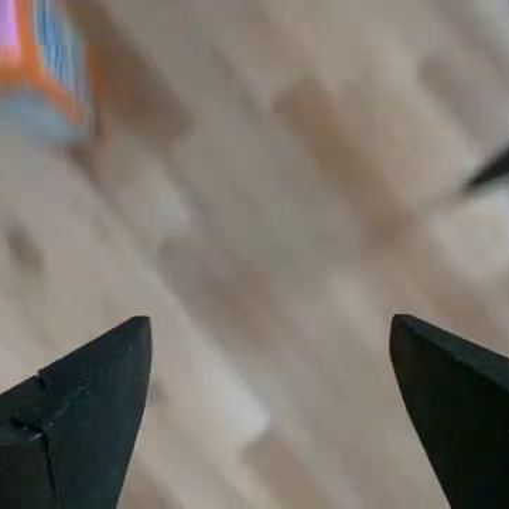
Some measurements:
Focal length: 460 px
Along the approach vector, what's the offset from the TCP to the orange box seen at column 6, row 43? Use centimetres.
That'd be 12.3cm.

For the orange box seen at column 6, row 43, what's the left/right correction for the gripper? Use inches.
About 4.4in left, I think.

